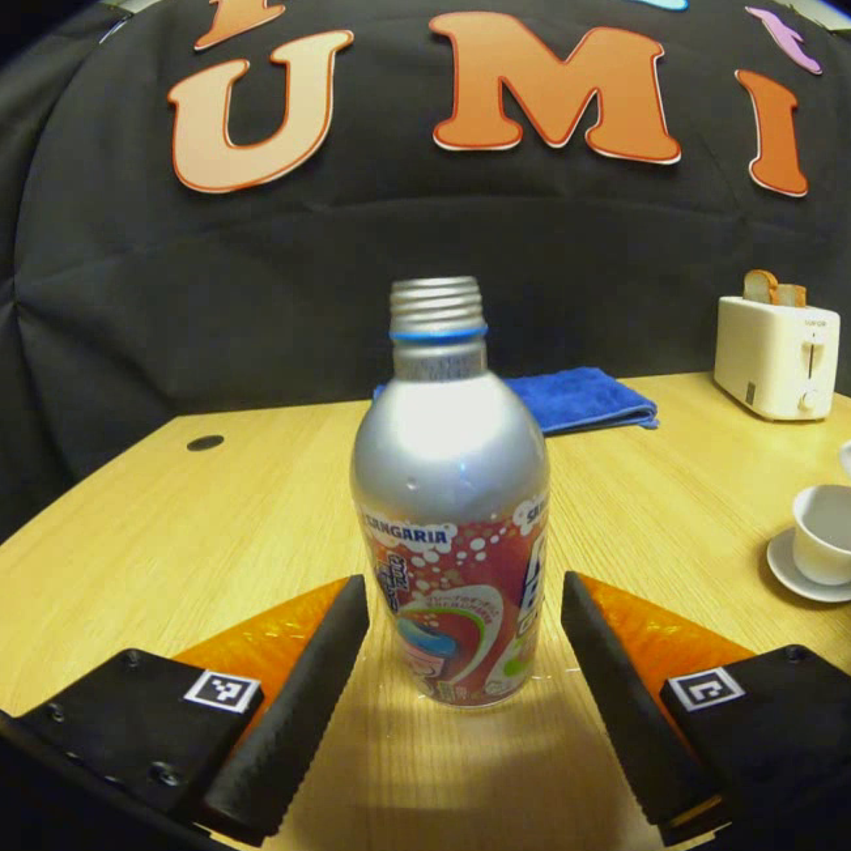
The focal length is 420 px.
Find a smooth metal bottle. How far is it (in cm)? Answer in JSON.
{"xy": [451, 447], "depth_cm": 9.9}
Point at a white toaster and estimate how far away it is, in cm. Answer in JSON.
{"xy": [777, 339], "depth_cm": 38.6}
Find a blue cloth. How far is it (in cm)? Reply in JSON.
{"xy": [579, 401], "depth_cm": 47.9}
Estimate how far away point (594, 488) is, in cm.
32.1
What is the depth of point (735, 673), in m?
0.060
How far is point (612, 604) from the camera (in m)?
0.117
